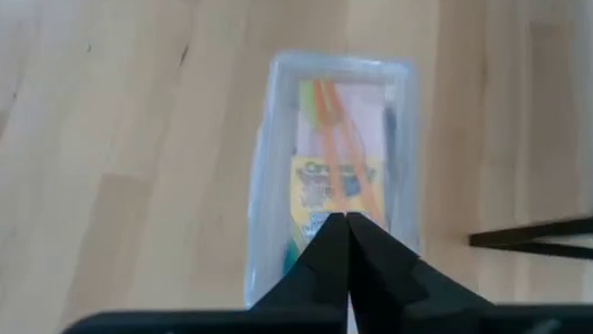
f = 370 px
Camera-to-spot at pixel <57, 86> range? A rough figure will do. 13 inches
Work out how far the spot at pixel <280, 178> is from the camera's viewpoint. A rough figure will do. 13 inches
I'm wondering how far the spot at pixel <52, 14> is from the spot at pixel <445, 97>. A rough figure will do. 15 inches
Need depth of the spot at pixel <52, 14> from the camera. A rough figure will do. 14 inches
